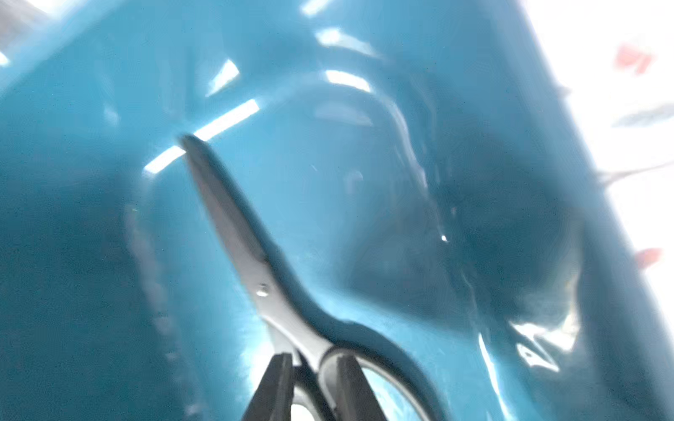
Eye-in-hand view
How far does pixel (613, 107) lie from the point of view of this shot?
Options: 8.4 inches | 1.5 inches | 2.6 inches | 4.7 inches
4.7 inches

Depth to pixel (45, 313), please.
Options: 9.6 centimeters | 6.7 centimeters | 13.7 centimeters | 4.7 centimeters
9.6 centimeters

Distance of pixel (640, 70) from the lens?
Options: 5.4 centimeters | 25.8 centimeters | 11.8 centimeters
11.8 centimeters

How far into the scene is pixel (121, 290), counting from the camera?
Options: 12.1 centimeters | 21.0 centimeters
12.1 centimeters

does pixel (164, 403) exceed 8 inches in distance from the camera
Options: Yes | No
No

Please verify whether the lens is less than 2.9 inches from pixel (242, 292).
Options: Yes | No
No

